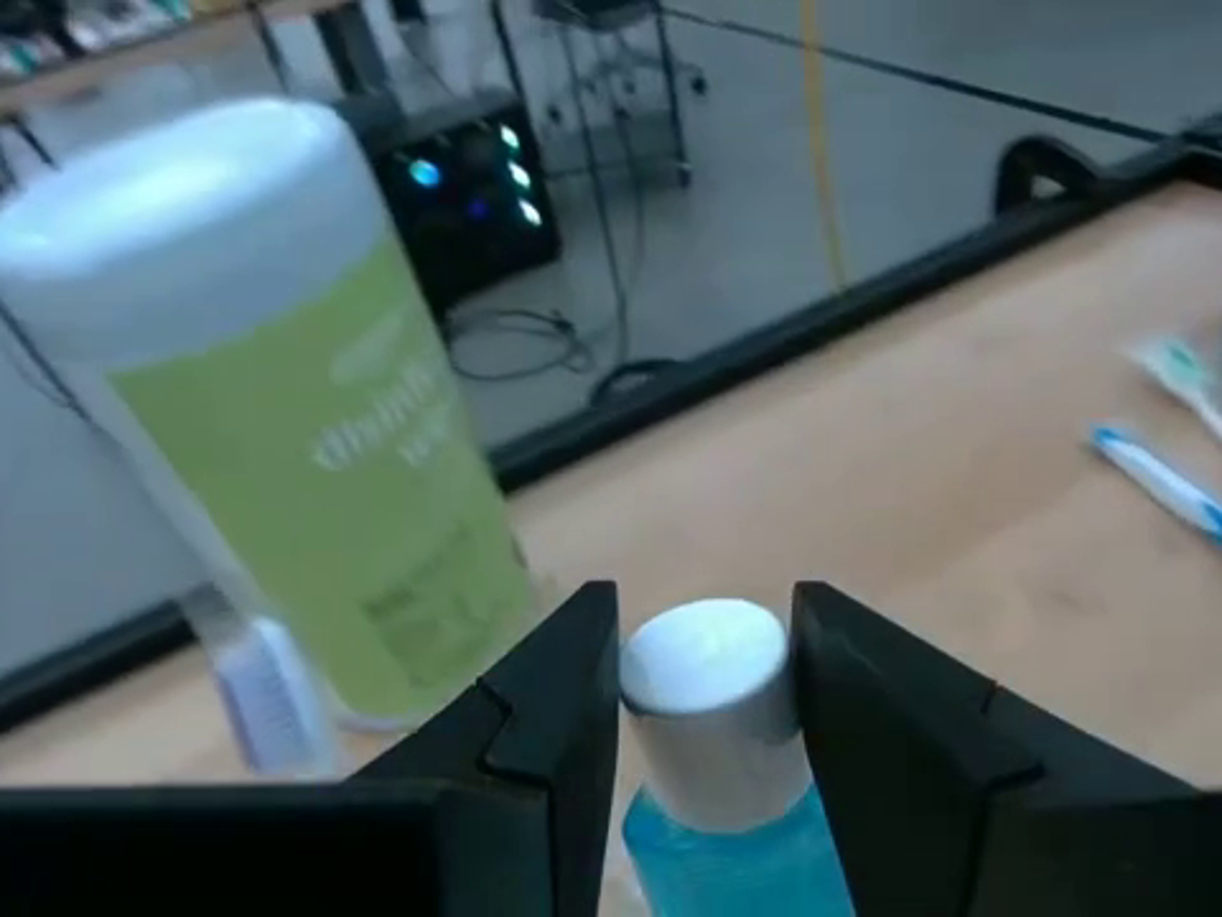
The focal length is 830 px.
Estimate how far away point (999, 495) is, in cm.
35.9
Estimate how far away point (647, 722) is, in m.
0.100
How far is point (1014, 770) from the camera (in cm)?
6.0
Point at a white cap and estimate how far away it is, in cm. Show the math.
Location: (709, 699)
Endpoints: (692, 602), (732, 830)
Size in pixels = sqrt((732 - 692)**2 + (830 - 602)**2) = 231 px
Real size ~ 2.9 cm
Depth = focal length * real size / size in pixels = 830 * 2.9 / 231 = 10.4 cm
